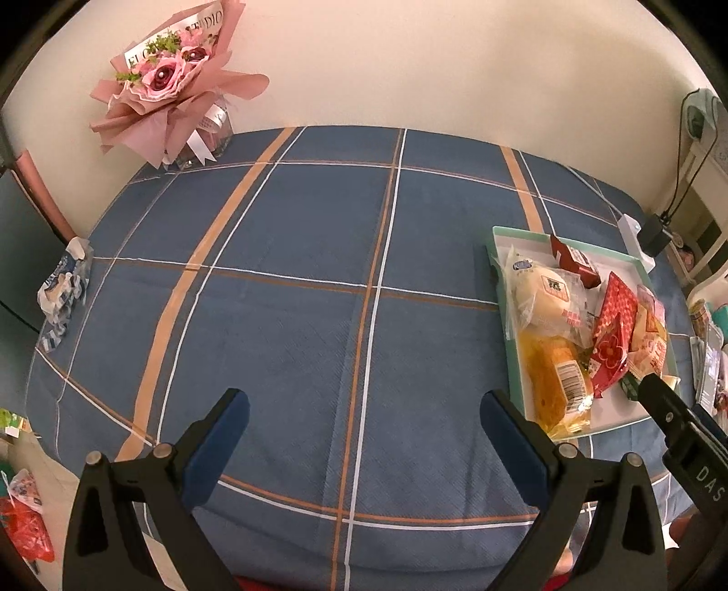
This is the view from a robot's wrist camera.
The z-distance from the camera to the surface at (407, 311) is 27 cm.
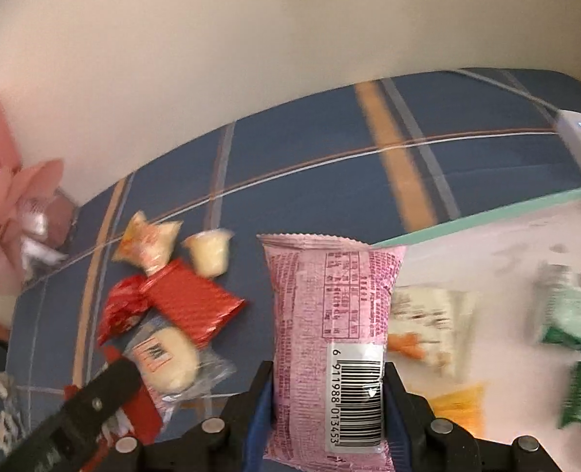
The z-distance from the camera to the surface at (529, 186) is 23 cm.
